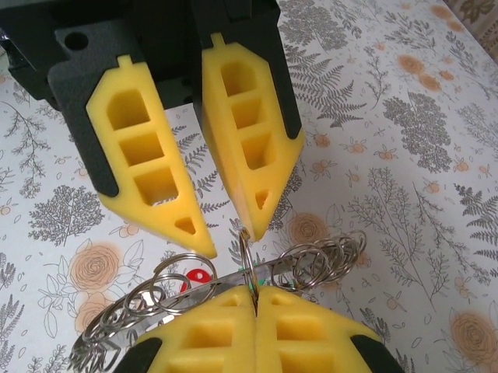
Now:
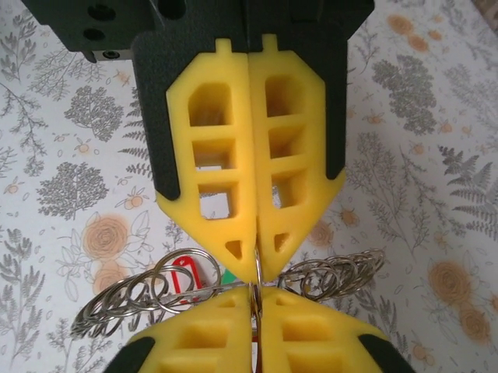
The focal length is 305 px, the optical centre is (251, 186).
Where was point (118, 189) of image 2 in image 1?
[114, 216]
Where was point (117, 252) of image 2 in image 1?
[105, 283]
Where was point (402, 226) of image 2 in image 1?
[418, 269]
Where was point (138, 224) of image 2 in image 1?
[131, 253]
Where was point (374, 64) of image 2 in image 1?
[385, 100]
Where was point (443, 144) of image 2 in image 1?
[460, 182]
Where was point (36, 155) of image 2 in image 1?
[34, 177]
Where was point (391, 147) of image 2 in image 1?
[405, 184]
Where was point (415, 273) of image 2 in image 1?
[434, 324]
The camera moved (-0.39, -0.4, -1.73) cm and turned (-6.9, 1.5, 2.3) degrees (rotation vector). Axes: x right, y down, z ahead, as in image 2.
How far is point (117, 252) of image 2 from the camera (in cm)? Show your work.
Same point in image 1: (105, 283)
Lens distortion: small
Corrected for the turn = (105, 283) rotated by (6.9, -1.5, -2.3) degrees = (103, 251)
Disparity in x = 103 - 117 = -14 px
Pixels from centre = 103 - 251 = -148 px
Depth = (focal length * move right - pixels from centre * move ahead) / disparity = (305 * (-0.39) - (-148) * (-1.73)) / (-14) = (-118.95 - 256.04) / (-14) = -374.99 / (-14) = 26.8 cm
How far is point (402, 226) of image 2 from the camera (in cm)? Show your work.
Same point in image 1: (418, 269)
Lens distortion: small
Corrected for the turn = (418, 269) rotated by (6.9, -1.5, -2.3) degrees = (406, 223)
Disparity in x = 406 - 402 = 4 px, too small to triangulate
Depth by eye ≈ 32.3 cm
